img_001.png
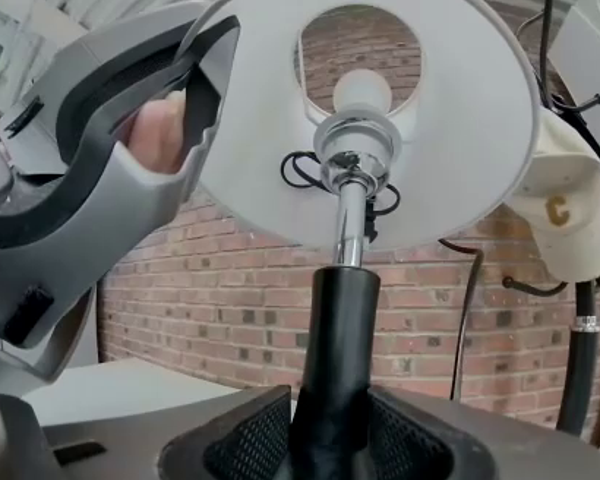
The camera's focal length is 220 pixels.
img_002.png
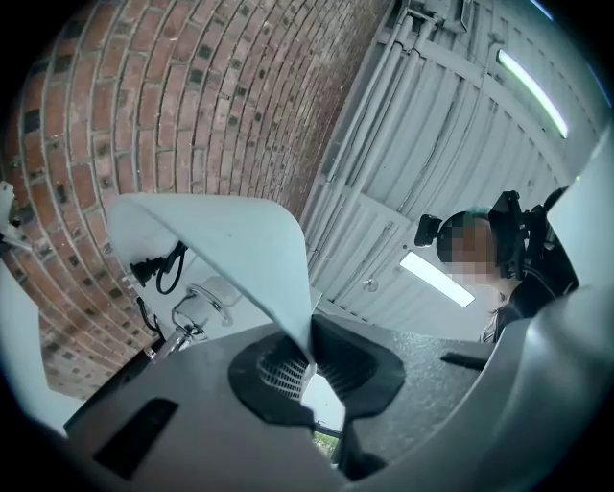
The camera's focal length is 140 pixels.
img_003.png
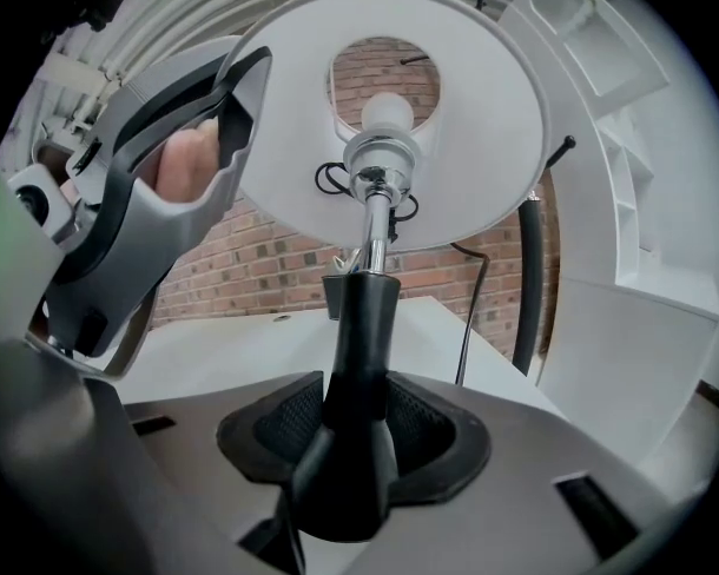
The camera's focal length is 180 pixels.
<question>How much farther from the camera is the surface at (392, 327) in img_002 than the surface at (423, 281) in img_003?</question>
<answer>66.7 inches</answer>
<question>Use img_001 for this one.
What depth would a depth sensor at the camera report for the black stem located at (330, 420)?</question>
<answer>3.2 inches</answer>
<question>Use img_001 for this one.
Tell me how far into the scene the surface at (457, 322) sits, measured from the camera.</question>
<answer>17.3 inches</answer>
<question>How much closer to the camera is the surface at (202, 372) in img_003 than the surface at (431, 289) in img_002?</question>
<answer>56.8 inches</answer>
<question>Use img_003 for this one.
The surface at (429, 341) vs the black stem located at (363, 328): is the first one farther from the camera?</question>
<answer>yes</answer>
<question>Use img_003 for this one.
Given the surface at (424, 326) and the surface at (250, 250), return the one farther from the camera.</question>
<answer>the surface at (250, 250)</answer>
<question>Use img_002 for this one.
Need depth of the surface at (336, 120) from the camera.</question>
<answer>42.7 inches</answer>
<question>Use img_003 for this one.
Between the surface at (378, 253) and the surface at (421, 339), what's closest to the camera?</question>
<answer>the surface at (378, 253)</answer>
